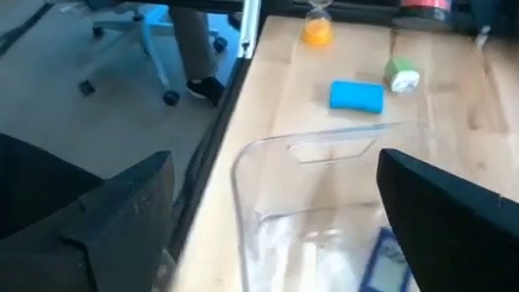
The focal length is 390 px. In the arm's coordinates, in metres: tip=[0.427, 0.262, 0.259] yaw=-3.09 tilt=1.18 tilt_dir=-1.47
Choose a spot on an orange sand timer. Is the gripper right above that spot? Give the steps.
Orange sand timer: at (320, 2)
Going straight down, the gripper lands: below the image
Offset right in the image ≈ 0.069 m
Offset up in the image ≈ 0.400 m
Image right, in the arm's axes = (cos(yaw), sin(yaw)) = (cos(-3.09), sin(-3.09)) = (-0.999, -0.052)
Image up, in the arm's axes = (-sin(yaw), cos(yaw)) = (0.052, -0.999)
Move = offset right * image right + offset up * image up = 0.069 * (-0.999, -0.052) + 0.400 * (0.052, -0.999) = (-0.048, -0.403) m
Goal = tip + move = (0.427, 0.262) + (-0.048, -0.403) = (0.379, -0.141) m
Distance to move = sqrt((-0.048)^2 + (-0.403)^2) = 0.406 m
Lined up (within 0.02 m)? 0.406 >= 0.02, so no
